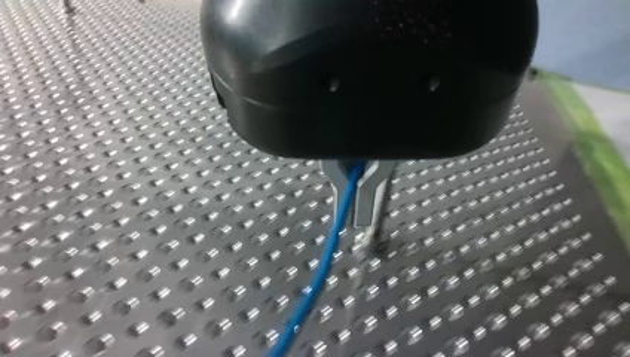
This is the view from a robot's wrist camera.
Q1. How much farther away does pixel <199, 40> sit than pixel <253, 292>, in inches?
A1. 11.6 inches

Q2. How much further from the camera does pixel <168, 15> appear to be than pixel <294, 226>, in inches?
A2. 12.3 inches

Q3. Which would the camera see as farther away: pixel <465, 332> or pixel <235, 211>?
A3. Pixel <235, 211>

Q4. Give me the depth of pixel <587, 241>. [inches]
A4. 10.9 inches

